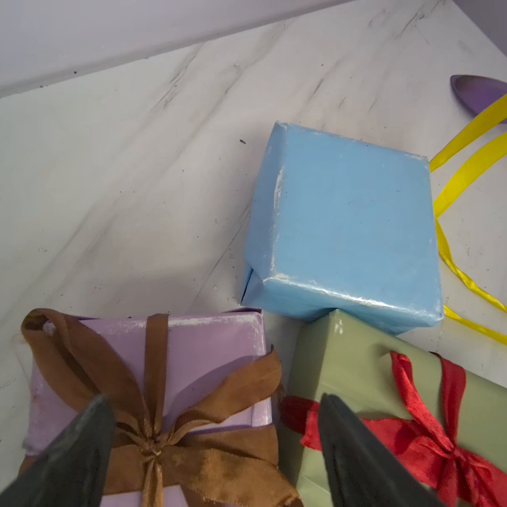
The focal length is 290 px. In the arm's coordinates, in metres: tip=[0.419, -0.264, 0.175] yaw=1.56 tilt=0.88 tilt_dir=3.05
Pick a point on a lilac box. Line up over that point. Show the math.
Lilac box: at (217, 342)
Where the gripper would land: (210, 399)
Offset right in the picture ~ 0.005 m
Offset up in the picture ~ 0.029 m
Picture right, in the arm's axes = (cos(yaw), sin(yaw)) = (cos(1.56), sin(1.56)) = (0.011, 1.000)
Picture up, in the arm's axes = (-sin(yaw), cos(yaw)) = (-1.000, 0.011)
Move = offset right * picture right + offset up * picture up = 0.005 * (0.011, 1.000) + 0.029 * (-1.000, 0.011) = (-0.029, 0.005) m
New position = tip + move = (0.419, -0.264) + (-0.029, 0.005) = (0.390, -0.259) m
Distance to move = sqrt((-0.029)**2 + 0.005**2) = 0.029 m
Lined up to begin with (within 0.02 m)? 0.029 >= 0.02, so no
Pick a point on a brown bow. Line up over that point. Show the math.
Brown bow: at (220, 465)
Where the gripper would land: (210, 399)
Offset right in the picture ~ 0.005 m
Offset up in the picture ~ -0.029 m
Picture right, in the arm's axes = (cos(yaw), sin(yaw)) = (cos(1.56), sin(1.56)) = (0.011, 1.000)
Picture up, in the arm's axes = (-sin(yaw), cos(yaw)) = (-1.000, 0.011)
Move = offset right * picture right + offset up * picture up = 0.005 * (0.011, 1.000) + (-0.029) * (-1.000, 0.011) = (0.029, 0.005) m
New position = tip + move = (0.419, -0.264) + (0.029, 0.005) = (0.448, -0.259) m
Distance to move = sqrt(0.029**2 + 0.005**2) = 0.029 m
Lined up to begin with (within 0.02 m)? 0.029 >= 0.02, so no
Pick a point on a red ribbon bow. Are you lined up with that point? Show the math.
Red ribbon bow: at (443, 465)
Where the gripper would land: (210, 399)
Offset right in the picture ~ 0.144 m
Offset up in the picture ~ -0.037 m
Picture right, in the arm's axes = (cos(yaw), sin(yaw)) = (cos(1.56), sin(1.56)) = (0.011, 1.000)
Picture up, in the arm's axes = (-sin(yaw), cos(yaw)) = (-1.000, 0.011)
Move = offset right * picture right + offset up * picture up = 0.144 * (0.011, 1.000) + (-0.037) * (-1.000, 0.011) = (0.039, 0.144) m
New position = tip + move = (0.419, -0.264) + (0.039, 0.144) = (0.458, -0.120) m
Distance to move = sqrt(0.039**2 + 0.144**2) = 0.149 m
Lined up (within 0.02 m)? 0.149 >= 0.02, so no
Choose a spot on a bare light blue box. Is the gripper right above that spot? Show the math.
Bare light blue box: at (342, 233)
Where the gripper would land: (210, 399)
Offset right in the picture ~ 0.095 m
Offset up in the picture ~ 0.100 m
Picture right, in the arm's axes = (cos(yaw), sin(yaw)) = (cos(1.56), sin(1.56)) = (0.011, 1.000)
Picture up, in the arm's axes = (-sin(yaw), cos(yaw)) = (-1.000, 0.011)
Move = offset right * picture right + offset up * picture up = 0.095 * (0.011, 1.000) + 0.100 * (-1.000, 0.011) = (-0.099, 0.096) m
New position = tip + move = (0.419, -0.264) + (-0.099, 0.096) = (0.320, -0.168) m
Distance to move = sqrt((-0.099)**2 + 0.096**2) = 0.138 m
Lined up (within 0.02 m)? 0.138 >= 0.02, so no
